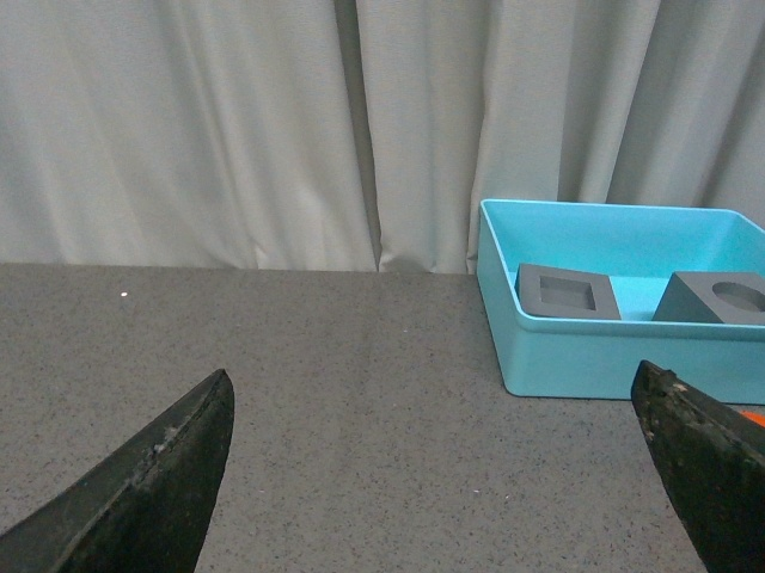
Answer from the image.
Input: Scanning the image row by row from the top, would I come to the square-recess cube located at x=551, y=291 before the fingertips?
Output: Yes.
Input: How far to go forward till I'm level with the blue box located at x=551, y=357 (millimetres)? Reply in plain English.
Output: The axial distance from the jaws to the blue box located at x=551, y=357 is 256 millimetres.
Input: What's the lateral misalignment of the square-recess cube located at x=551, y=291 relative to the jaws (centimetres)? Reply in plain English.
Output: The side-to-side move that centers the gripper on the square-recess cube located at x=551, y=291 is 16.2 centimetres to the right.
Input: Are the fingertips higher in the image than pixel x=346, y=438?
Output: Yes.
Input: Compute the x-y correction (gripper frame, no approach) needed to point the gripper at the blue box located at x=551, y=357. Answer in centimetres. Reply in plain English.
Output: Aligning the claw with the blue box located at x=551, y=357 in the tool frame takes 14.0 centimetres to the right and 19.2 centimetres down.
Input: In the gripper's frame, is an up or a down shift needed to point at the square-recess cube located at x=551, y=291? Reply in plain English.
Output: In the end effector's frame, pointing straight at the square-recess cube located at x=551, y=291 requires the gripper to move down.
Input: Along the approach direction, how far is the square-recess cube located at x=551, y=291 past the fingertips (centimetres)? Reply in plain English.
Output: Ignoring sideways offset, the square-recess cube located at x=551, y=291 is ahead of the fingertips along the approach axis by 33.9 centimetres.
